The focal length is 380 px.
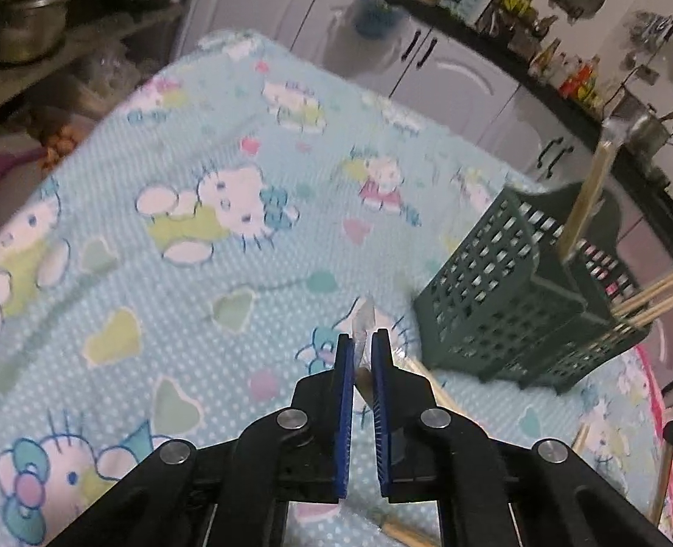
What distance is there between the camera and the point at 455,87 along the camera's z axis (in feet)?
3.950

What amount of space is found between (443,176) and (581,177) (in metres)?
0.627

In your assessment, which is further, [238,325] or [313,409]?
[238,325]

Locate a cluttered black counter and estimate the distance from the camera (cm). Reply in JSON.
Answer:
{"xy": [479, 24], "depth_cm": 139.7}

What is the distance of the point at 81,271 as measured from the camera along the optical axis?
0.184 m

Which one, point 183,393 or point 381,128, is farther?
point 381,128

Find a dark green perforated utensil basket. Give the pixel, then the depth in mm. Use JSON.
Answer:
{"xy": [516, 297], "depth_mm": 200}

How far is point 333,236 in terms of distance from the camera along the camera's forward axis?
0.987ft

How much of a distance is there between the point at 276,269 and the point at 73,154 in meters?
0.193

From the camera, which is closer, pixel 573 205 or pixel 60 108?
pixel 573 205

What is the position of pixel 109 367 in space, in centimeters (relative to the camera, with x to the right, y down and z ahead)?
(-11.5, 4.8, 16.1)

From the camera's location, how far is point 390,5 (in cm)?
98.1

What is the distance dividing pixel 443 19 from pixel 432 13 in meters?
0.042

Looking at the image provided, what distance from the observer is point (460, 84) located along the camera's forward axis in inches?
46.94

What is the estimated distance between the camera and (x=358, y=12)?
991 mm

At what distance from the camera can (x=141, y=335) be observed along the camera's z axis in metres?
0.181

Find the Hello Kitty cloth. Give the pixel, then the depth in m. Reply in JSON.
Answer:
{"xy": [126, 261], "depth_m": 0.204}

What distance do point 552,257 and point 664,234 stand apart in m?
0.579

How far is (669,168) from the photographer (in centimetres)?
95.5

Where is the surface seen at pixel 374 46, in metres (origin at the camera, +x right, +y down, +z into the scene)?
(0.123, -0.784, 1.124)
